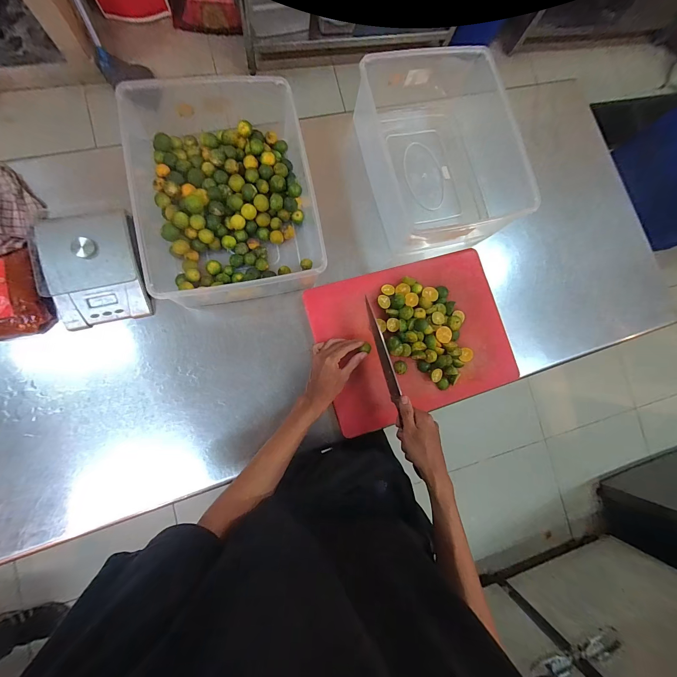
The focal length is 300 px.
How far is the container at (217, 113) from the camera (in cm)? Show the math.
Endpoints: (198, 77), (235, 302)
Actual size ~ 41.9 cm
Size in the image = sqrt((235 - 198)**2 + (302 - 77)**2) = 228 px
Depth = focal length * actual size / size in the image = 300 * 41.9 / 228 = 55.1 cm
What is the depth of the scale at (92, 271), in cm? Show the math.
Endpoints: (78, 215), (105, 323)
Actual size ~ 19.7 cm
Size in the image = sqrt((105 - 78)**2 + (323 - 215)**2) = 111 px
Depth = focal length * actual size / size in the image = 300 * 19.7 / 111 = 53.2 cm
